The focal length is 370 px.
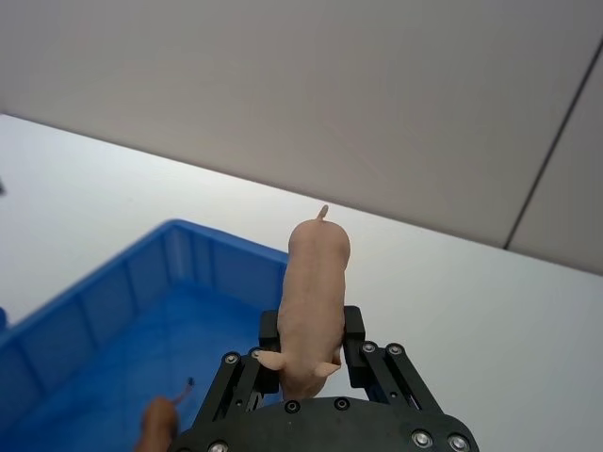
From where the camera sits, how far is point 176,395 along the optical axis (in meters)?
0.287

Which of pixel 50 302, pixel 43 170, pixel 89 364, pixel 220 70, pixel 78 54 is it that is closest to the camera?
pixel 50 302

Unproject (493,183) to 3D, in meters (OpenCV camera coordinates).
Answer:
(0.245, -0.055, 0.467)

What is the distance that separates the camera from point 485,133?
1.453 feet

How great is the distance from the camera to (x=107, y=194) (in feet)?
1.764

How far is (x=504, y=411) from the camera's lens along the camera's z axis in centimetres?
30.1

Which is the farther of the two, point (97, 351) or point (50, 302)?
point (97, 351)

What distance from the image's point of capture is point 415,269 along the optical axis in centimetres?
44.5

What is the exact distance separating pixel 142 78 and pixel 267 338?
58.2 cm

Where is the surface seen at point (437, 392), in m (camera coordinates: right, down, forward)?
(0.116, 0.140, 0.311)

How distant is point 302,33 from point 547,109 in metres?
0.302

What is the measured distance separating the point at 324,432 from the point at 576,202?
1.557ft

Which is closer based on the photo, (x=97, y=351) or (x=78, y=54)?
(x=97, y=351)

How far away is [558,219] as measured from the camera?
457mm

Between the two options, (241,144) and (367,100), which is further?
(241,144)

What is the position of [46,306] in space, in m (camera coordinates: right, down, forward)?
(-0.180, 0.057, 0.262)

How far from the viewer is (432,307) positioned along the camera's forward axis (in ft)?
1.292

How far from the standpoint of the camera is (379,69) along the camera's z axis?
1.495 feet

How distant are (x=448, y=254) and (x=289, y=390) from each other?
37.9 cm

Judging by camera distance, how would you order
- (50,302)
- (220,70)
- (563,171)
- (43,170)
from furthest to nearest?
(43,170)
(220,70)
(563,171)
(50,302)

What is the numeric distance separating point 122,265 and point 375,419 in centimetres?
26.8

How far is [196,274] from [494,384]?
29.6 centimetres

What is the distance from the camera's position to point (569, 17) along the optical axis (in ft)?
1.193
